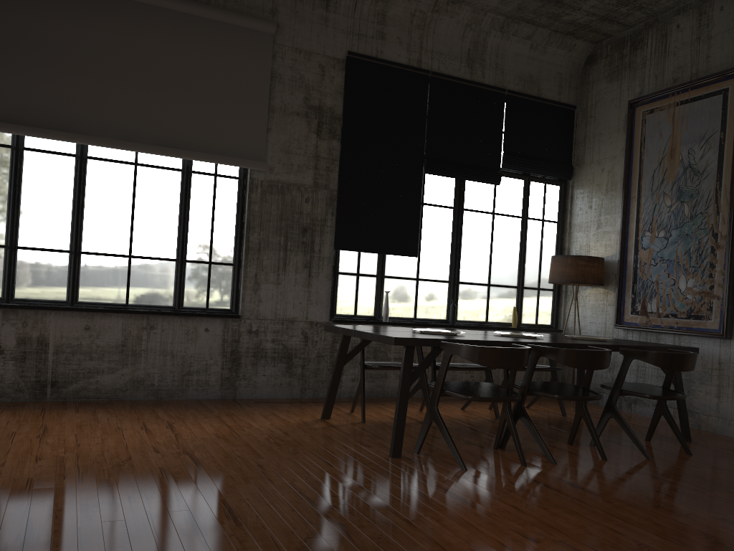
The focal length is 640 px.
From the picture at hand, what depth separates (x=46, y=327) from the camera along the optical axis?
6.69 m

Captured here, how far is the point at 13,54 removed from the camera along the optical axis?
647 cm

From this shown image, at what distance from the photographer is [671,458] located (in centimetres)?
592

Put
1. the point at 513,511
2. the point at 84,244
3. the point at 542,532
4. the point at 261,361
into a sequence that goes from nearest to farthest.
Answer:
the point at 542,532 < the point at 513,511 < the point at 84,244 < the point at 261,361

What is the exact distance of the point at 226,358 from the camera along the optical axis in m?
7.51

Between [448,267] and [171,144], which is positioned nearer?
[171,144]

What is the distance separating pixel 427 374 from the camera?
8.68 m

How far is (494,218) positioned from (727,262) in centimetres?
309

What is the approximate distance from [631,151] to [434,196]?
2749 millimetres

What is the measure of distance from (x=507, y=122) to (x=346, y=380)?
4361 mm

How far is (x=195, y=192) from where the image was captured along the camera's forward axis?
7399 millimetres

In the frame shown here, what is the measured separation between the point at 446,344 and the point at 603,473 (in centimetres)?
167

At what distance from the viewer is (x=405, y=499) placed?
4.20 meters

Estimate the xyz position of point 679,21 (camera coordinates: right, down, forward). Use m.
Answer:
(3.99, -3.50, 8.11)

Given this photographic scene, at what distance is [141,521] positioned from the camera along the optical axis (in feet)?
11.6

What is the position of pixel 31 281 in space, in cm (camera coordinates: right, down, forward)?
(-355, -15, 671)

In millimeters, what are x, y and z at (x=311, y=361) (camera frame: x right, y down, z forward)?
(-696, 816, 7959)

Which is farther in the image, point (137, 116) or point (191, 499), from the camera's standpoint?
point (137, 116)

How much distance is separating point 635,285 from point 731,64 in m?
2.83

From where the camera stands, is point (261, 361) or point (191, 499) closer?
point (191, 499)

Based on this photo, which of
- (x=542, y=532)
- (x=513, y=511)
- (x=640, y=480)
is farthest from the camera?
(x=640, y=480)

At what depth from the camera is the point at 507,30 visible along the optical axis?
8.91m

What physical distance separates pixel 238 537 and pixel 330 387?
3.33 m
